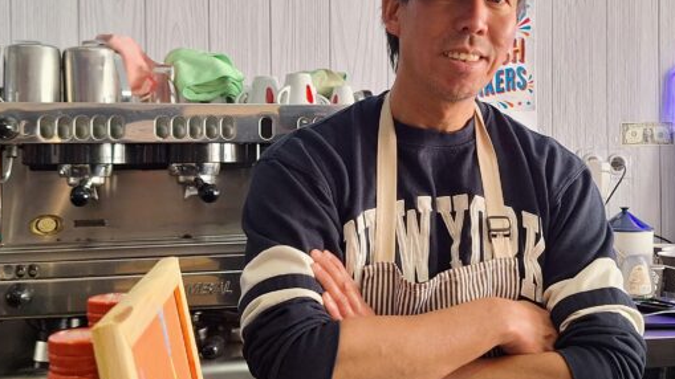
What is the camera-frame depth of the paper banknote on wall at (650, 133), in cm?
306.8
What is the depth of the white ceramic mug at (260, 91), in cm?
244.9
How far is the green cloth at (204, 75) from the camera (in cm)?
235.4
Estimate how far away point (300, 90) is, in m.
2.387
